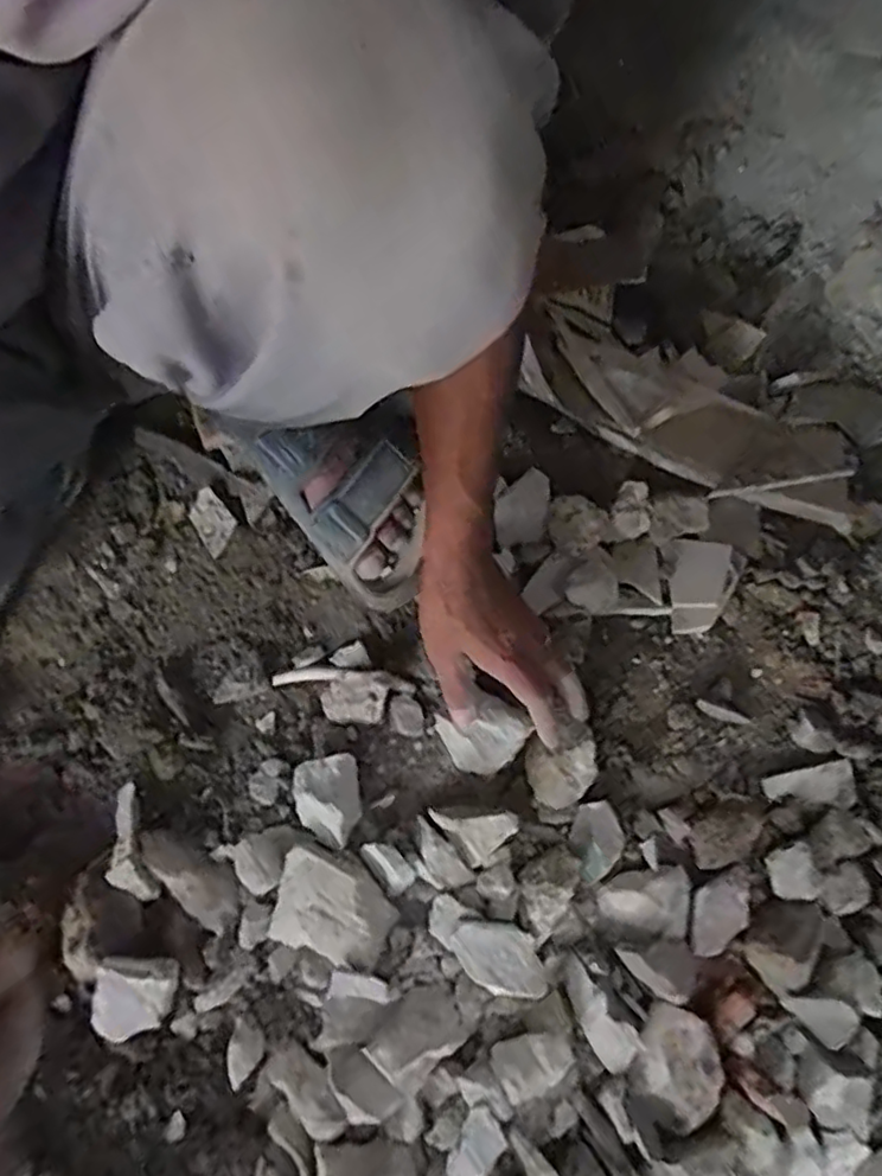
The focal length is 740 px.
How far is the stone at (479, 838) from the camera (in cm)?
51.8
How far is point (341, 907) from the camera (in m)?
0.502
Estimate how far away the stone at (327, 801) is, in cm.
52.9
